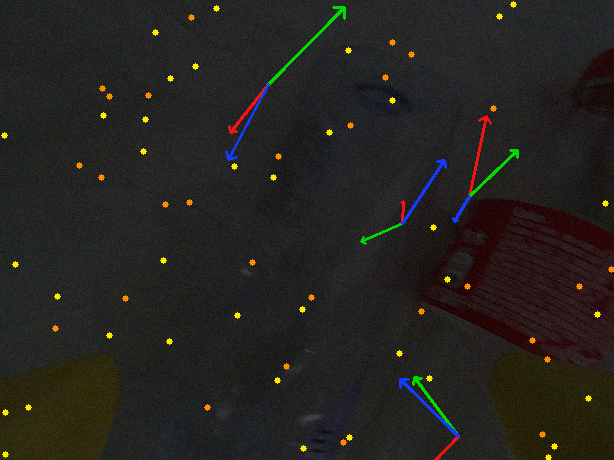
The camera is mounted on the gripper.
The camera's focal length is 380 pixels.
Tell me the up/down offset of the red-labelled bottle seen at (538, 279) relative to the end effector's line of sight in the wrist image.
A correction of 0.7 centimeters up.
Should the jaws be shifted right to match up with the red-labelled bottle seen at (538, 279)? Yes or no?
yes
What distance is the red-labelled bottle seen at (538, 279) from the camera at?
It's roughly 11.8 centimeters from the lens.
